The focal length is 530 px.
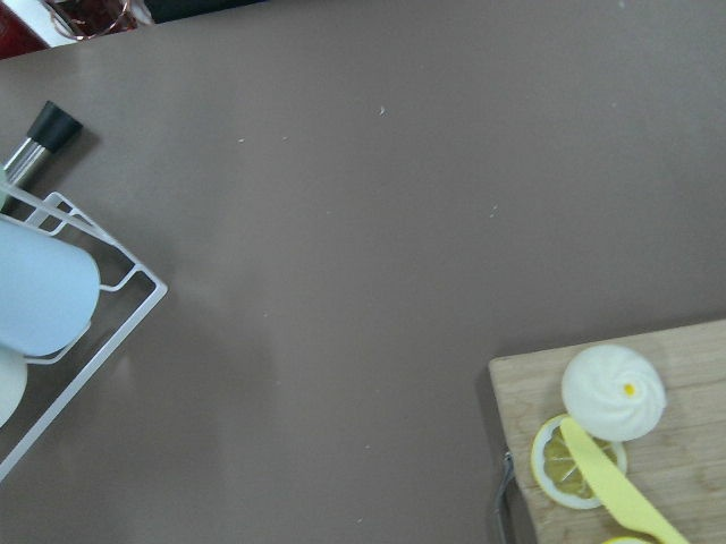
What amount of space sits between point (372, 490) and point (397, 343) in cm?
10.1

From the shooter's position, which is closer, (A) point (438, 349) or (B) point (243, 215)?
(A) point (438, 349)

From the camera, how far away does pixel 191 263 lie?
41.4 centimetres

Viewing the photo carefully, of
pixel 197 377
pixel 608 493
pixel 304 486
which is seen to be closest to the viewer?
pixel 608 493

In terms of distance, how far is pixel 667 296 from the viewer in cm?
36.8

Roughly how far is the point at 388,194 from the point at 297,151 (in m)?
0.084

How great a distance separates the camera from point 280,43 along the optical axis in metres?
0.455

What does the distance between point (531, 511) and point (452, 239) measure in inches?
7.49

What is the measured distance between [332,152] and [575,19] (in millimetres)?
226

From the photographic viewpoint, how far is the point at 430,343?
37.8cm

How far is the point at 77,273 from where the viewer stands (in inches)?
12.42

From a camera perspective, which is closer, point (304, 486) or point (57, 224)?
point (304, 486)

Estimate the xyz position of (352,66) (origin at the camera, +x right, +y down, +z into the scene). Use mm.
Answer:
(-9, -175, 441)

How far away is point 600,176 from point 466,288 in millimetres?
132

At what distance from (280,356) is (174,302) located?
0.315 ft

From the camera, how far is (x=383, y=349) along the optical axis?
38.0 cm

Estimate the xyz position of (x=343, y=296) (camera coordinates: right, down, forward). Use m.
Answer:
(-0.015, 0.016, 0.393)

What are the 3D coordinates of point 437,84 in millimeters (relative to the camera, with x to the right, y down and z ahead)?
(60, -155, 428)

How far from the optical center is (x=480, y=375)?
36.8 centimetres

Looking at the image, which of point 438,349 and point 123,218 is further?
point 123,218

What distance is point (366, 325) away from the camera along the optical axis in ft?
1.266

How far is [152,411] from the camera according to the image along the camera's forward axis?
1.275 ft

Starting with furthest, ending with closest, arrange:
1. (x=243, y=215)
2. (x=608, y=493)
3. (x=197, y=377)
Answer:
1. (x=243, y=215)
2. (x=197, y=377)
3. (x=608, y=493)
